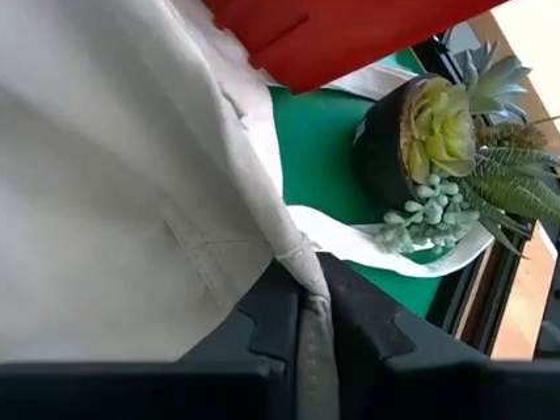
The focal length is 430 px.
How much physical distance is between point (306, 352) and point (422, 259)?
27.9cm

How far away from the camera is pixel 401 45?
21.0 centimetres

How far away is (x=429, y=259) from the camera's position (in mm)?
340

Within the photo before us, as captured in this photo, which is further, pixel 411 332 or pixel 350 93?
pixel 350 93

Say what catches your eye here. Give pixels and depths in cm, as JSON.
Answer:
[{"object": "small potted plant", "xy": [446, 150], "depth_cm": 27.3}]

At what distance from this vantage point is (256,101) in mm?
261

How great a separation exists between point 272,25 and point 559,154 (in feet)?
1.615

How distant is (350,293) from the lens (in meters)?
0.080

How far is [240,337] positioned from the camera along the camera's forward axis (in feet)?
0.205

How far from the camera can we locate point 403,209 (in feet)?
0.957

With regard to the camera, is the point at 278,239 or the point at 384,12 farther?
the point at 384,12

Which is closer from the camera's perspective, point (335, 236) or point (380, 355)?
point (380, 355)

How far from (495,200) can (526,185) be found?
0.020 meters

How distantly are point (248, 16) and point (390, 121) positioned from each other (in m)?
0.113

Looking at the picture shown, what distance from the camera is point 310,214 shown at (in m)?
0.282

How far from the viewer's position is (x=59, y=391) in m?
0.034

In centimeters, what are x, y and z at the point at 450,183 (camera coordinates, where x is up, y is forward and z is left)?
(1.8, 28.0, -11.2)

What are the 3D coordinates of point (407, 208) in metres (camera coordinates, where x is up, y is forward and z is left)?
(0.001, 0.283, -0.084)
